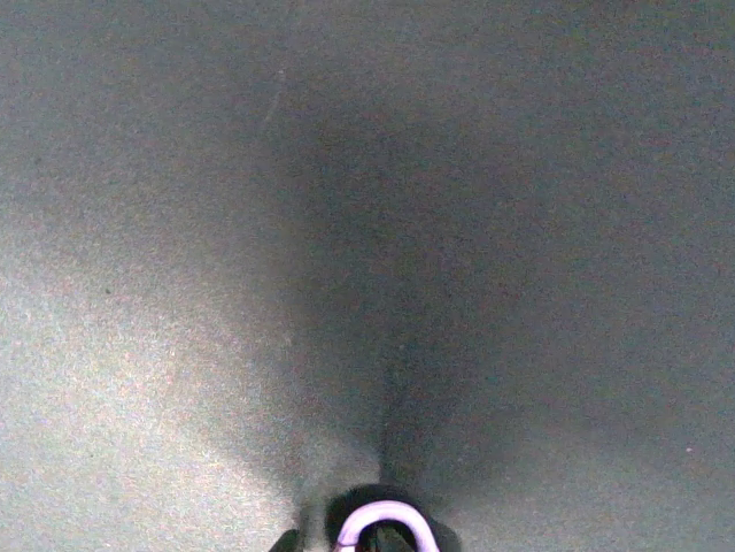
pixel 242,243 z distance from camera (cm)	9.7
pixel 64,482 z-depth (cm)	11.0
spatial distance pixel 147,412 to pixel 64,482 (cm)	2.9
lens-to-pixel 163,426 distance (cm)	10.6
